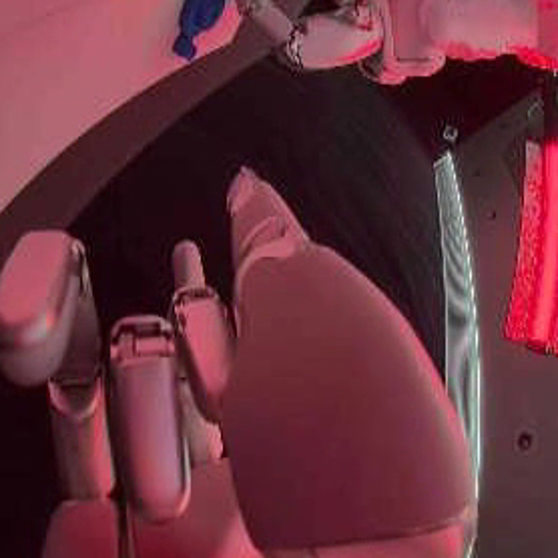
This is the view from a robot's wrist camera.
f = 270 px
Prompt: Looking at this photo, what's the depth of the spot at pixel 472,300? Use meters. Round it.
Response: 1.8 meters

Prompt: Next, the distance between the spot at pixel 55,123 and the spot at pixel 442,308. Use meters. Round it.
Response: 2.4 meters

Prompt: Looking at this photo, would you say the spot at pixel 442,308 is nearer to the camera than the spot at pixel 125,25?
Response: no

